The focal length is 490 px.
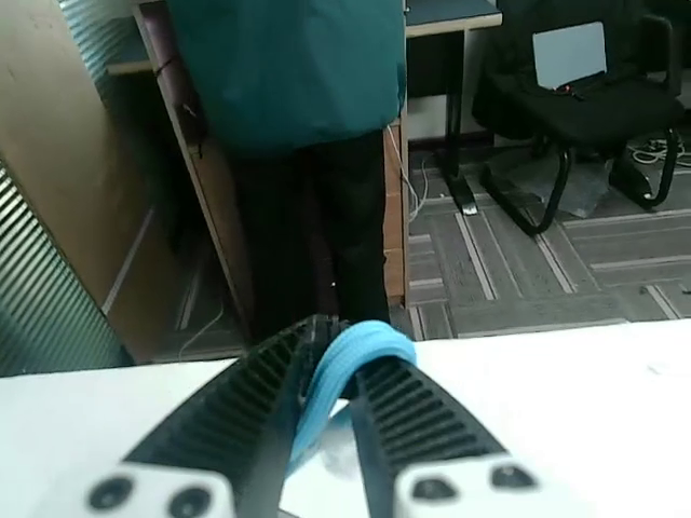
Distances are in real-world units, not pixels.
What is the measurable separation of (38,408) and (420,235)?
5.379ft

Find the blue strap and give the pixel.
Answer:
(356, 352)

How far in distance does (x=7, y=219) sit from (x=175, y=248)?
0.874 m

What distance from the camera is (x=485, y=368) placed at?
19.13 inches

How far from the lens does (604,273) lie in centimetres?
173.8

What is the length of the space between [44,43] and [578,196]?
1.957 m

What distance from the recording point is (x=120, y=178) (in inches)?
59.49

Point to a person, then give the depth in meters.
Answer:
[286, 109], 0.933 meters

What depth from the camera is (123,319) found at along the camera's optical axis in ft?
4.719

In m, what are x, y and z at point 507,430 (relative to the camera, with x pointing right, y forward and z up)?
(0.135, 0.433, -0.152)

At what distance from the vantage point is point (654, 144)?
2407 mm

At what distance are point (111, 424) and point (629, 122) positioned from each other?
183.4 centimetres

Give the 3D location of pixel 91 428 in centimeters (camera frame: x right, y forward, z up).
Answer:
(-25.7, 47.2, -16.4)

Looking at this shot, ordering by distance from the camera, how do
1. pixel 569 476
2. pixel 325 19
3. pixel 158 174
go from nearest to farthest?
1. pixel 569 476
2. pixel 325 19
3. pixel 158 174

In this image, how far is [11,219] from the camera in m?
1.027

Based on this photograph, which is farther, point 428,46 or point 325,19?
point 428,46

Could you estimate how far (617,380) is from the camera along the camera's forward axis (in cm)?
46.3

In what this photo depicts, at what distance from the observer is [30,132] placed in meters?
1.114

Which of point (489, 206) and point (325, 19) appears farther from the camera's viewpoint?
point (489, 206)
